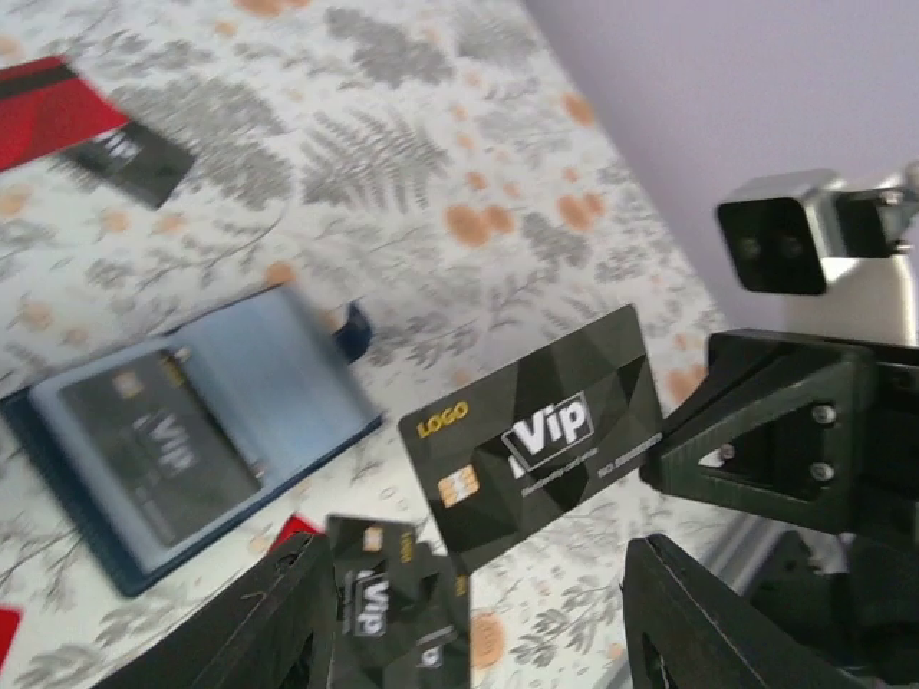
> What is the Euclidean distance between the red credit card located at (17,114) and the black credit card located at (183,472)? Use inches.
8.5
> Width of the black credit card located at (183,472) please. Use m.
0.049
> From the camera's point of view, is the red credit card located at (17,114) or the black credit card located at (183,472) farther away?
red credit card
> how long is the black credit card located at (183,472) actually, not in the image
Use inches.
3.3
